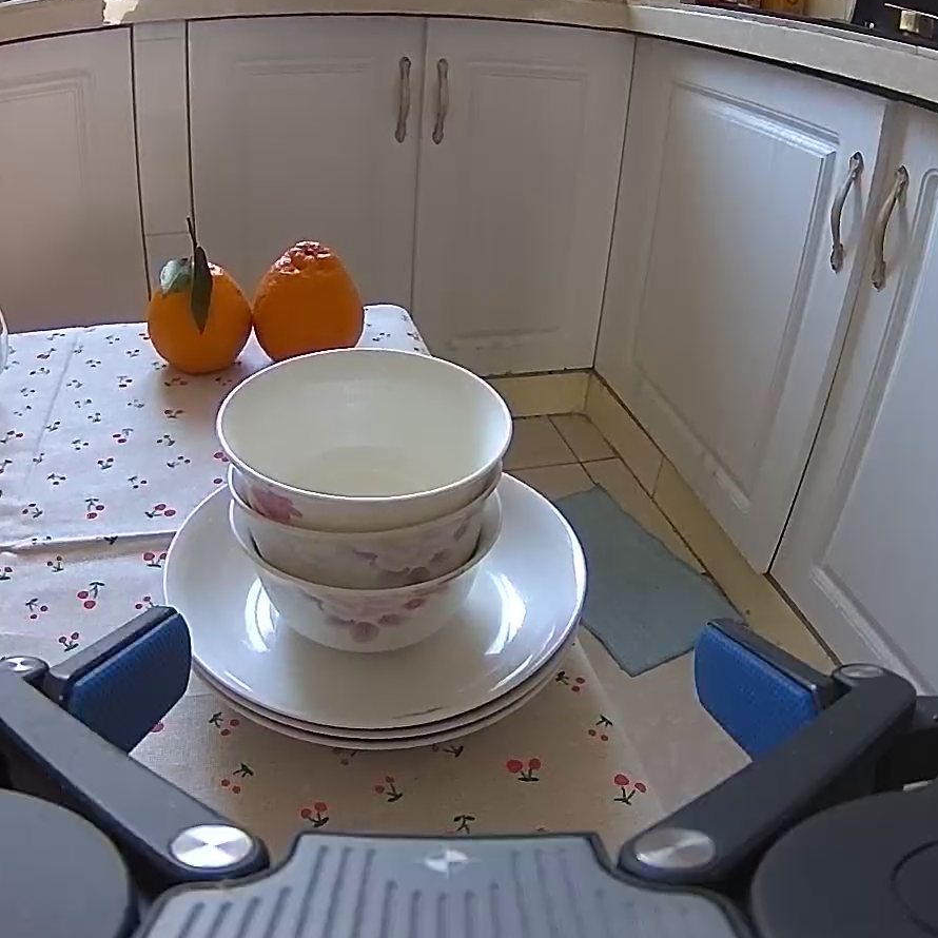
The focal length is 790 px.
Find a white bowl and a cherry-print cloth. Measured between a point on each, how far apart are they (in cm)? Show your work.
White bowl: pixel (357, 560), depth ~ 27.0 cm
Cherry-print cloth: pixel (30, 512), depth ~ 41.0 cm
Gap across the image ~ 21.1 cm
Depth gap = 41.0 - 27.0 = 14.0 cm
Total distance = sqrt(gap across the image**2 + depth gap**2) = sqrt(21.1**2 + 14.0**2) = 25.3 cm
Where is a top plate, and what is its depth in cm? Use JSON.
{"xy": [522, 607], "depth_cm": 33.8}
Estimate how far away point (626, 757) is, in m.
0.30
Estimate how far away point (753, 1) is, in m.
1.36
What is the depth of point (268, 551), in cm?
27.9
